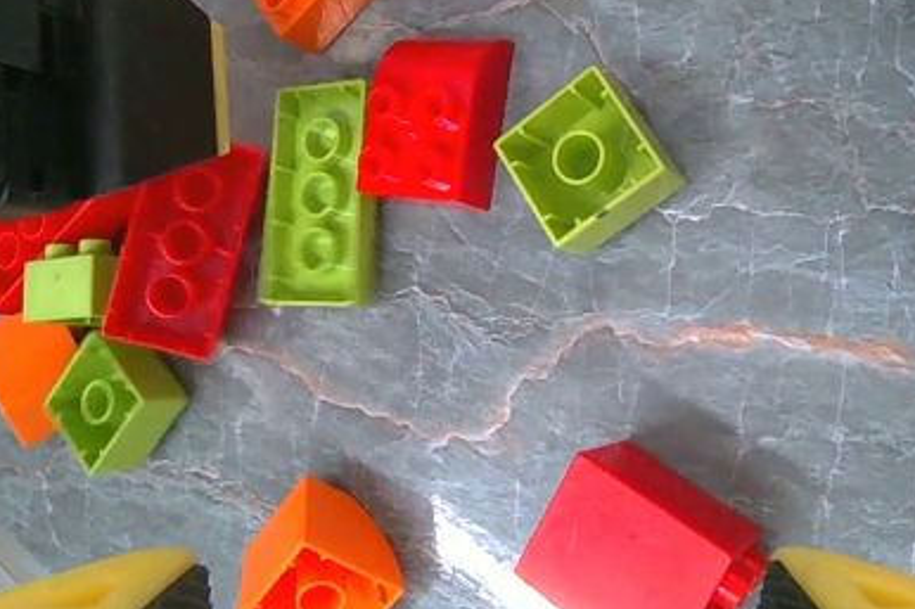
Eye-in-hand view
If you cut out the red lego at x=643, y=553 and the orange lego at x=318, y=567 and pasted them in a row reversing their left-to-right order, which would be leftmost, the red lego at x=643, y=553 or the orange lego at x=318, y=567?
The red lego.

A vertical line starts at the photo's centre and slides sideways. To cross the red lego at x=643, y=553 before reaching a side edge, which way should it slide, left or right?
Right.

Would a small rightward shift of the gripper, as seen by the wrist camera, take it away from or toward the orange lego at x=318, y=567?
Away from.

